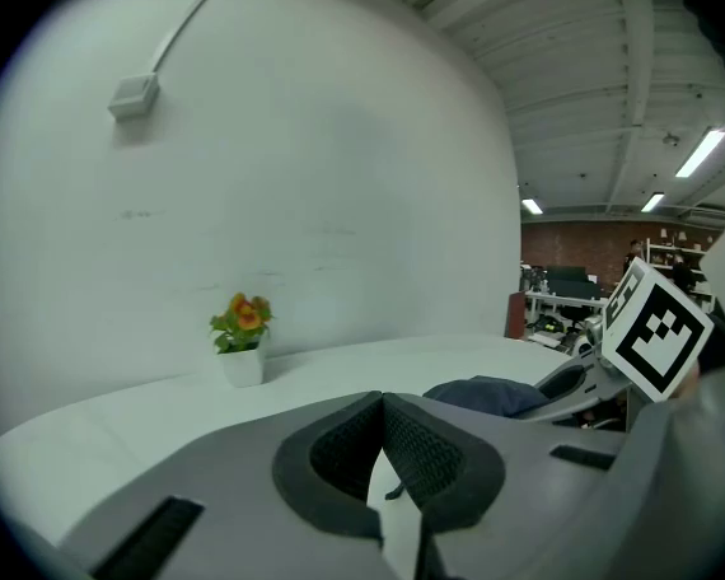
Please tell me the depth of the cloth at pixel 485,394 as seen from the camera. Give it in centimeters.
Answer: about 15.1 centimeters
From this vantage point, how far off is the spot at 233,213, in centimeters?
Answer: about 33.0 centimeters
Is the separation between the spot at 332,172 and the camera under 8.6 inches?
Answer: no
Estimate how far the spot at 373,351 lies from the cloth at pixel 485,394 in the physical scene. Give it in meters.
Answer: about 0.276 meters
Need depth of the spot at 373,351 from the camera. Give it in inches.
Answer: about 16.0 inches
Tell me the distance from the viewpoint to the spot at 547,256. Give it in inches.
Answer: about 130.3 inches
